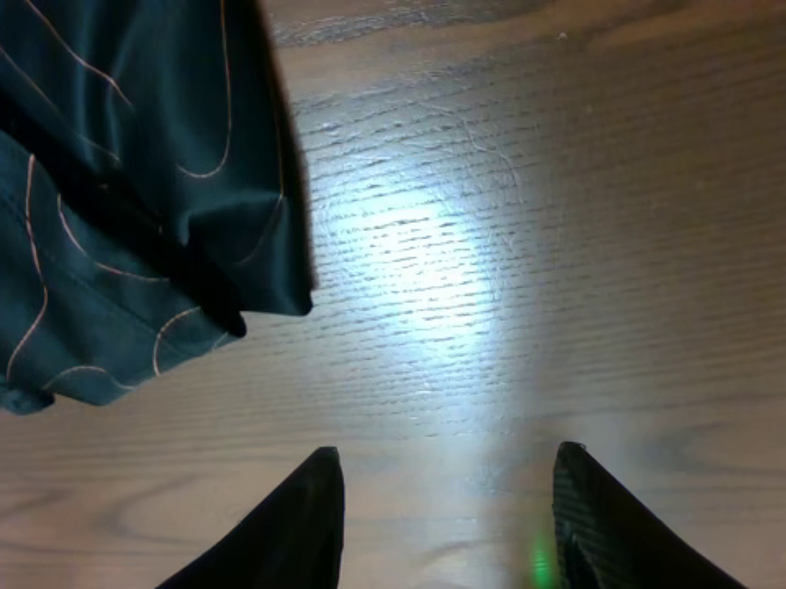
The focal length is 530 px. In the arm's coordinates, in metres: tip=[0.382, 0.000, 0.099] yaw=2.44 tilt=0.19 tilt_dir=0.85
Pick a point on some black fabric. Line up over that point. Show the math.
Black fabric: at (117, 206)
Where the gripper would land: (448, 208)
Error right in the image ≈ -0.116 m
Error up in the image ≈ 0.000 m
Image right, in the arm's axes = (cos(yaw), sin(yaw)) = (cos(2.44), sin(2.44)) = (-0.764, 0.645)
Image up, in the arm's axes = (-sin(yaw), cos(yaw)) = (-0.645, -0.764)
Move = error right × image right + error up × image up = -0.116 × (-0.764, 0.645) + 0.000 × (-0.645, -0.764) = (0.089, -0.075) m
New position = tip + move = (0.382, 0.000) + (0.089, -0.075) = (0.471, -0.075) m
Length of the move = √(0.089² + (-0.075)²) = 0.116 m
Lined up already (within 0.02 m)? 0.116 ≥ 0.02, so no
